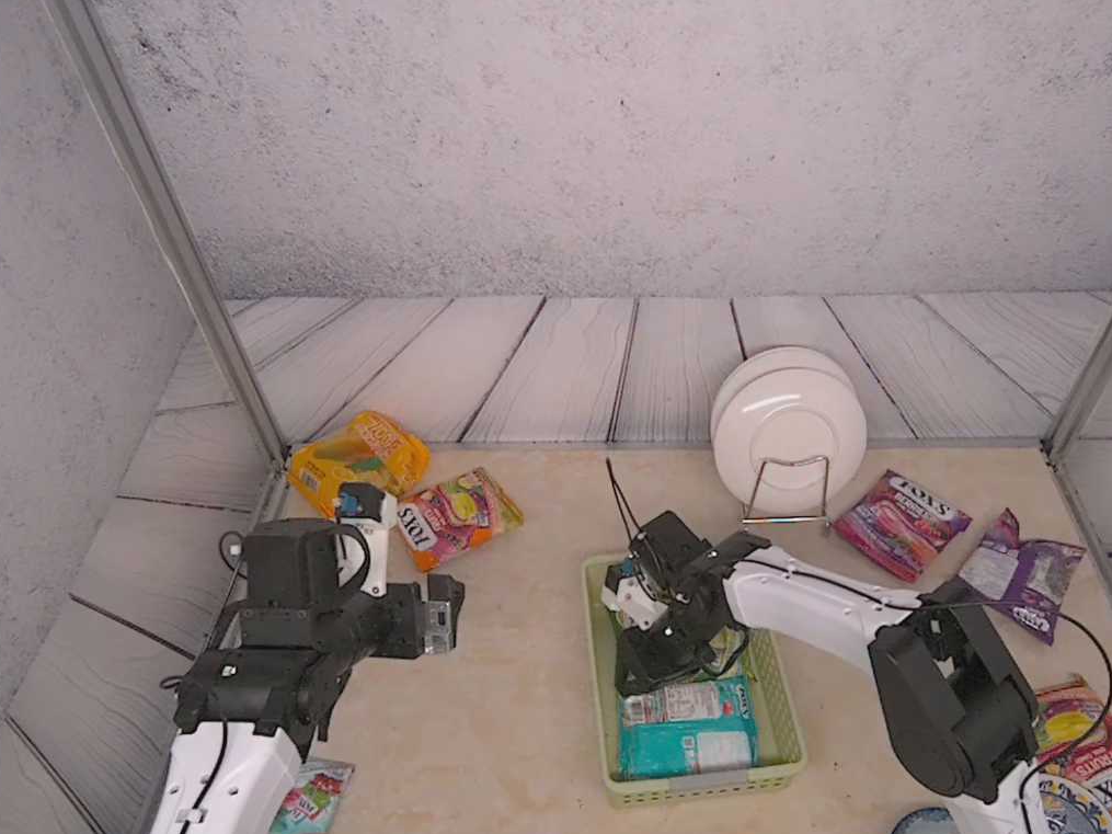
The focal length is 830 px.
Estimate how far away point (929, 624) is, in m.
0.617
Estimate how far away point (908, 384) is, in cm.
119.0
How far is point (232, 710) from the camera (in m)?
0.508
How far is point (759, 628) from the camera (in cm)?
71.3
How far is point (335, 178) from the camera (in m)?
0.962
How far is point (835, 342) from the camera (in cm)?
112.8
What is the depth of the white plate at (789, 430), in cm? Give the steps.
Edges: (711, 430), (867, 430)
Physical size ≈ 19.9 cm
Size in pixels = 867 - 711 = 156 px
Depth = focal length · physical size / size in pixels = 830 · 19.9 / 156 = 105.9 cm
